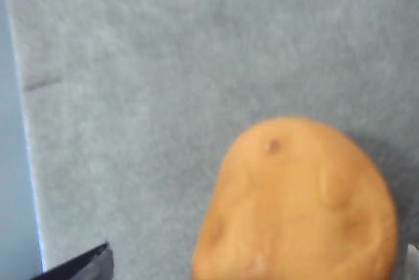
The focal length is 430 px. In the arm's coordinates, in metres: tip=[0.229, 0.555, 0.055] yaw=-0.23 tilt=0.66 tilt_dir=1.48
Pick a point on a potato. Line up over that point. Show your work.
Potato: pixel (293, 250)
Where the gripper would land: (268, 255)
Gap right in the picture ≈ 0.008 m
Gap up in the picture ≈ 0.000 m
Picture right, in the arm's axes = (cos(yaw), sin(yaw)) = (cos(-0.23), sin(-0.23)) = (0.974, -0.228)
Picture up, in the arm's axes = (-sin(yaw), cos(yaw)) = (0.228, 0.974)
Move = gap right * picture right + gap up * picture up = 0.008 * (0.974, -0.228) + 0.000 * (0.228, 0.974) = (0.008, -0.002) m
New position = tip + move = (0.229, 0.555) + (0.008, -0.002) = (0.237, 0.553) m
Length of the move = sqrt(0.008^2 + (-0.002)^2) = 0.008 m
Lined up before the move (within 0.02 m)? 0.008 < 0.02, so yes
